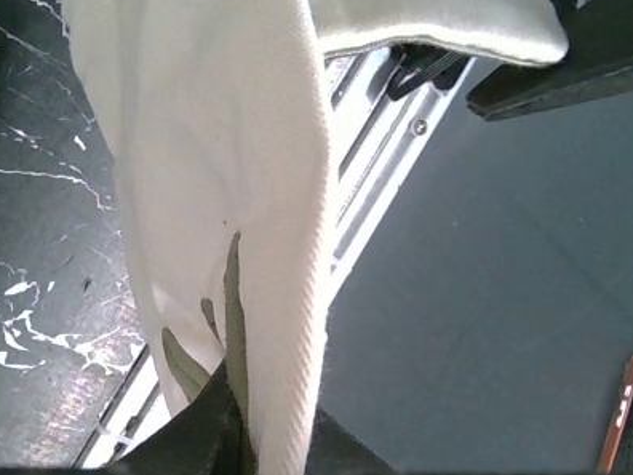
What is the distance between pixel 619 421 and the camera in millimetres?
582

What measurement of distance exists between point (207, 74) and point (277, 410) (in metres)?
0.079

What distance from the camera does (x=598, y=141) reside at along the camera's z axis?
0.523 meters

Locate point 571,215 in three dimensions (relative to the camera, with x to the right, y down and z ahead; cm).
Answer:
(20.2, -1.7, 52.0)

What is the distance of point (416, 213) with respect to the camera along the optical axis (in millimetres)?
442

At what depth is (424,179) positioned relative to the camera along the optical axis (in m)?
0.442

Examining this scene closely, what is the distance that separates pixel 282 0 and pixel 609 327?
53.1 cm

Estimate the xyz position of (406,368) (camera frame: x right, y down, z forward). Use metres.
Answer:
(0.065, 0.095, 0.454)

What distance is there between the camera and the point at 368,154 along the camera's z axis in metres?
0.417

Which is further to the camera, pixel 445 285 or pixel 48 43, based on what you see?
pixel 445 285

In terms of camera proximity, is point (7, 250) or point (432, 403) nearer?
point (7, 250)

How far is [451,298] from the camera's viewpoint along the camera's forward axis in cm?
46.6

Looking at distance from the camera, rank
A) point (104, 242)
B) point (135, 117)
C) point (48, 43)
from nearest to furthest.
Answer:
point (135, 117) → point (48, 43) → point (104, 242)

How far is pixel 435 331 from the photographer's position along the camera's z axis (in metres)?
0.463

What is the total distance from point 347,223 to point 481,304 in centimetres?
13.8

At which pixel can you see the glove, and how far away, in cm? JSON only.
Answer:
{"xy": [227, 107], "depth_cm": 12.6}

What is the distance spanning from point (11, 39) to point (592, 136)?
42.5cm

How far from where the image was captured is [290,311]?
3.61 inches
